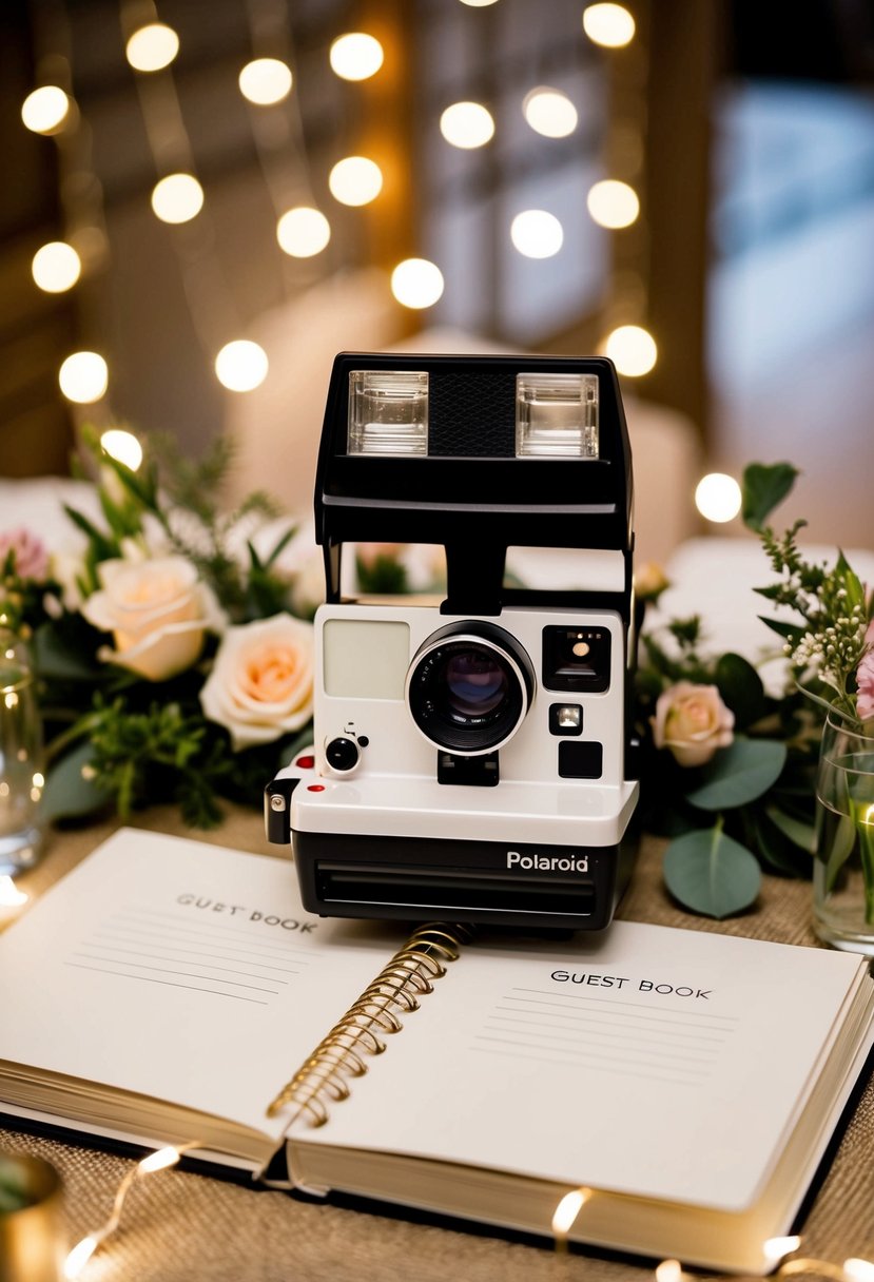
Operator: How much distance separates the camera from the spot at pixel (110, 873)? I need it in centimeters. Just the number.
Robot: 73.8
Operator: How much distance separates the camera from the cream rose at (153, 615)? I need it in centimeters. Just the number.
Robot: 77.8
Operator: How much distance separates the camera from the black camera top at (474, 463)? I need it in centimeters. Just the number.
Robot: 67.2
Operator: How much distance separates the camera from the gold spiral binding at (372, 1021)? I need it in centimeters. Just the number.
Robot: 64.0
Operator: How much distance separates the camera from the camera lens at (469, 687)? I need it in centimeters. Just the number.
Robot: 69.2
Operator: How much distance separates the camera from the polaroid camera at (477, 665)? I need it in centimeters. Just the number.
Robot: 68.9
